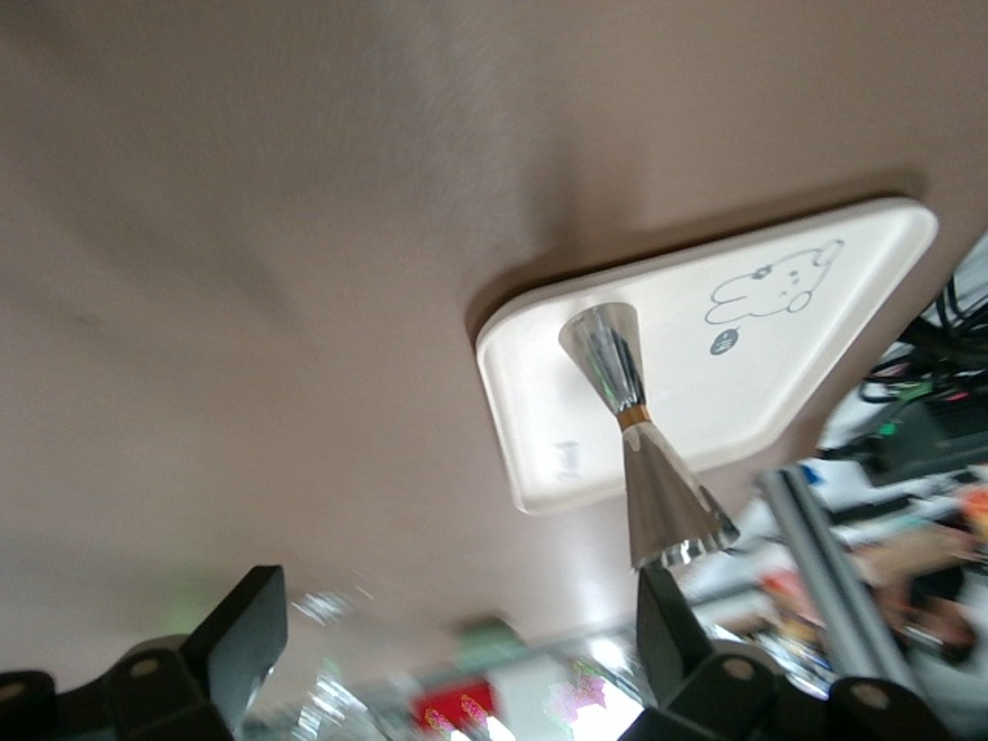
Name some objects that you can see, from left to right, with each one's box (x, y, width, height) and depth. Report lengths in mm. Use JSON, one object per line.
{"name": "white rectangular tray", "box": [477, 199, 460, 315], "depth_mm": 338}
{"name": "silver metal jigger", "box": [559, 303, 179, 267], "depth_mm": 234}
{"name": "black electronic device", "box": [821, 387, 167, 99], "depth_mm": 531}

